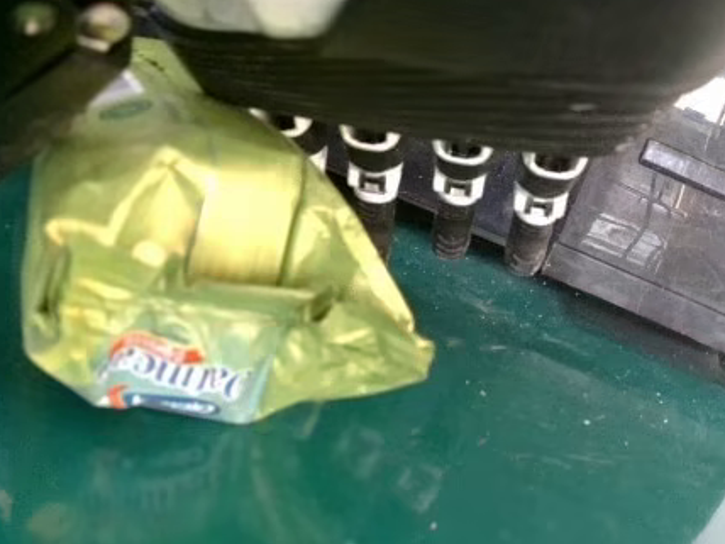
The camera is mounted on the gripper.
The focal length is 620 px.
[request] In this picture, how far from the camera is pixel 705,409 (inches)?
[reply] About 6.5 inches
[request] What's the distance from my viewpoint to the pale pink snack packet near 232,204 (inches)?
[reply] No pale pink snack packet in view, so I can't say.
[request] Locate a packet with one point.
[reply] 205,266
